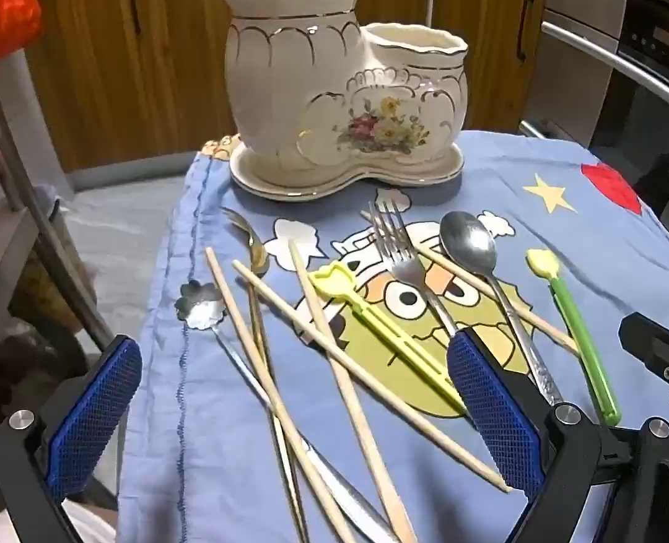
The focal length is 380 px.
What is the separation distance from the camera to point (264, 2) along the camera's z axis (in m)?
0.165

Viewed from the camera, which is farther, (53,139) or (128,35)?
(53,139)

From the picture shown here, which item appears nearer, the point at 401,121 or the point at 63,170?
the point at 401,121

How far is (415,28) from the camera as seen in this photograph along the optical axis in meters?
0.249

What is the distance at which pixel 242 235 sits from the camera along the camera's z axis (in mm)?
252

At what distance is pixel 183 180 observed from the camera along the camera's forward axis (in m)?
1.138

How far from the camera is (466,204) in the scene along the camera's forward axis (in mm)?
289

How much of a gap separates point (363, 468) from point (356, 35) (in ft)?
0.764

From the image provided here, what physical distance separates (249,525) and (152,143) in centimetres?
115.6

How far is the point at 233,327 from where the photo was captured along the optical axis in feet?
0.659

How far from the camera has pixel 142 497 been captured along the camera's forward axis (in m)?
0.130

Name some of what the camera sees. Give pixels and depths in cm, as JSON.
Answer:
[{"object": "gold fork", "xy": [254, 243], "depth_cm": 24.1}, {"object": "cream ceramic two-pot utensil holder", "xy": [341, 98], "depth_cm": 20.9}, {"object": "steel spoon", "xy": [471, 246], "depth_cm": 24.1}, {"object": "flower-headed spoon", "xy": [201, 308], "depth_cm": 20.2}, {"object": "yellow plastic utensil", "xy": [375, 323], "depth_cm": 20.3}, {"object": "steel fork", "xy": [397, 247], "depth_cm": 25.1}]

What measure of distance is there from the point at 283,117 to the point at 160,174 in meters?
1.085

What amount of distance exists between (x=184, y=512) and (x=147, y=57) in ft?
3.523

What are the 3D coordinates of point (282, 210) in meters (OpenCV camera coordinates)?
(-0.037, -0.044, 0.268)

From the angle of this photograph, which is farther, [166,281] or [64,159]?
[64,159]

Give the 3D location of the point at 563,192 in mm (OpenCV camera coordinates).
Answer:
(217, -67, 307)

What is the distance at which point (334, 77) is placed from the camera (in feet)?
0.652
